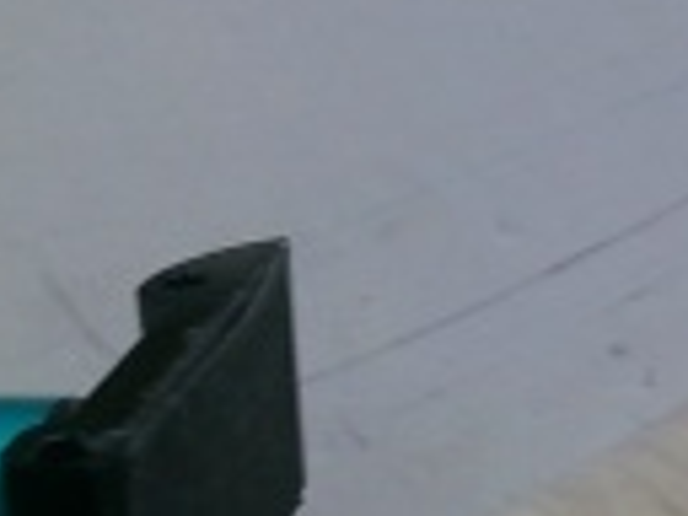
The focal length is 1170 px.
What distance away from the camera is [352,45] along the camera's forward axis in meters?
0.23

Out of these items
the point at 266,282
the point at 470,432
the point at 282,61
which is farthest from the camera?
the point at 282,61

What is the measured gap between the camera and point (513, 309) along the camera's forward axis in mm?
185

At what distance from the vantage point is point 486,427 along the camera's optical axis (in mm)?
170

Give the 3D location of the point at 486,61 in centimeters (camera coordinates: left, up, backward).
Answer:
(-2.8, 3.8, -22.5)

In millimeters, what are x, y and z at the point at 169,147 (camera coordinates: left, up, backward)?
(28, 19, -205)

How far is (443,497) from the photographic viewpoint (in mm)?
163

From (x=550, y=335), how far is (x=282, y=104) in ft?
0.22

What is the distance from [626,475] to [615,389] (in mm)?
16

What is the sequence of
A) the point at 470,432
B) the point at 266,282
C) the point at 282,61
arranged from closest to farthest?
the point at 266,282, the point at 470,432, the point at 282,61

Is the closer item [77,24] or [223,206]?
[223,206]

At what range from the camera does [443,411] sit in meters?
0.17

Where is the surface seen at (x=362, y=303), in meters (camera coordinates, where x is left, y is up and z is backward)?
(-0.004, -0.007, -0.185)

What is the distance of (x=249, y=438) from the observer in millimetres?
92

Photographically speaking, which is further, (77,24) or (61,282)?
(77,24)

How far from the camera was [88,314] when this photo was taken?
0.18m

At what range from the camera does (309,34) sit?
22.6cm

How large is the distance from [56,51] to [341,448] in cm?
9.7

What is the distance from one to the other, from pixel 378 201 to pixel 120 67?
5.4 centimetres

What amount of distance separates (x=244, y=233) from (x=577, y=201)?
0.187ft

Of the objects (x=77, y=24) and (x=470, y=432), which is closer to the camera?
(x=470, y=432)

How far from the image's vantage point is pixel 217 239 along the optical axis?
19.2 cm

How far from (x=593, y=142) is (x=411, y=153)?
0.112ft
